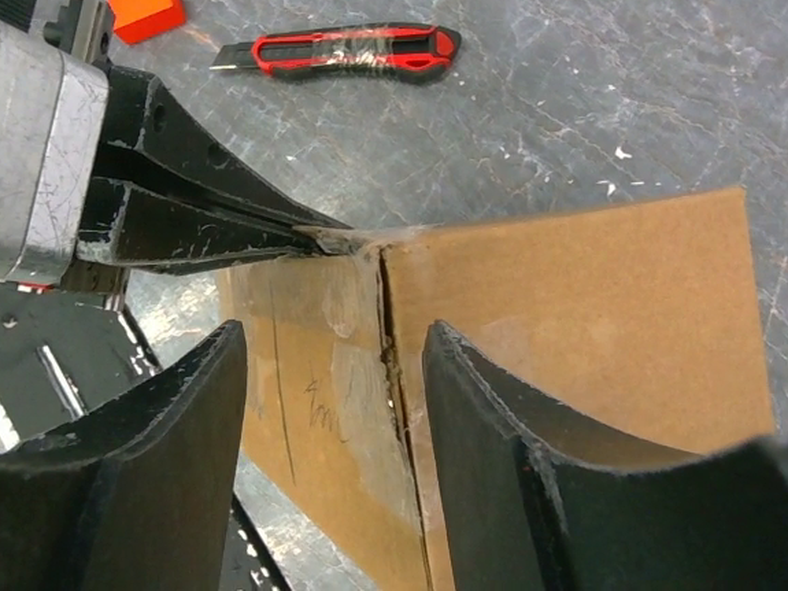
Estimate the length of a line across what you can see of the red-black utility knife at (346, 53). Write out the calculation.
Actual span ~ 17.2 cm
Edges: (218, 53), (455, 53)
Apparent span = 455 - 218 = 237 px
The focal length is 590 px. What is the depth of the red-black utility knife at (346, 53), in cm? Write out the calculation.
Distance from the camera = focal length * actual span / apparent span = 590 * 17.2 / 237 = 42.8 cm
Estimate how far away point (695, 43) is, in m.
0.40
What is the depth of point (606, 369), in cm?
19.1
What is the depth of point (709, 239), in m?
0.21
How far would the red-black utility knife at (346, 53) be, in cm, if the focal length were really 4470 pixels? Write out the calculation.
Distance from the camera = focal length * actual span / apparent span = 4470 * 17.2 / 237 = 324.4 cm
